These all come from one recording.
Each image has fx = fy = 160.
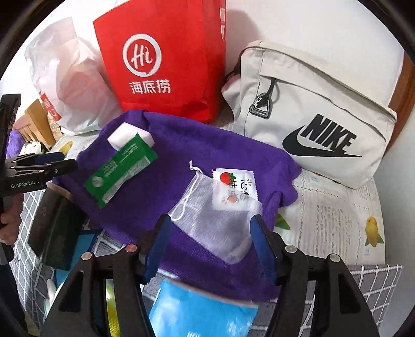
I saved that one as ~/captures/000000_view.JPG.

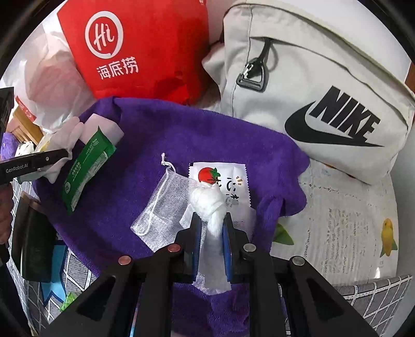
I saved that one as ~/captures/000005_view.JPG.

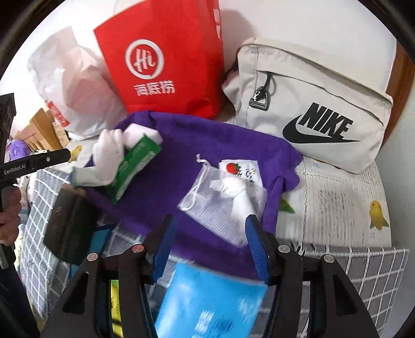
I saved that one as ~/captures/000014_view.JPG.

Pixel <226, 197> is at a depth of 21.1 cm.
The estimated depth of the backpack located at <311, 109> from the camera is 18.9 cm.
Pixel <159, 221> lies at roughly 20.8 cm from the camera.
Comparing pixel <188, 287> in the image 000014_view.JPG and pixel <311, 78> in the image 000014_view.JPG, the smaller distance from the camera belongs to pixel <188, 287> in the image 000014_view.JPG.
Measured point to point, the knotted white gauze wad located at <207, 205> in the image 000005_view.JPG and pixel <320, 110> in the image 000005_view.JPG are 14.3 cm apart.
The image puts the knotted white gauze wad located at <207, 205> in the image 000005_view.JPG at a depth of 11.8 cm.
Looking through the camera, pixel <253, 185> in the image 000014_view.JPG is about 22.2 cm away.
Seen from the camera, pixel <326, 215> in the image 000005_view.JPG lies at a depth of 14.6 cm.
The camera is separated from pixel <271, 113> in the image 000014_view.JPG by 22.1 cm.
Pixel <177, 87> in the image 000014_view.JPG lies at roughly 25.3 cm from the camera.
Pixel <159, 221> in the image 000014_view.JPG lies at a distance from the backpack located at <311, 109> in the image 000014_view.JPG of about 27.5 cm.
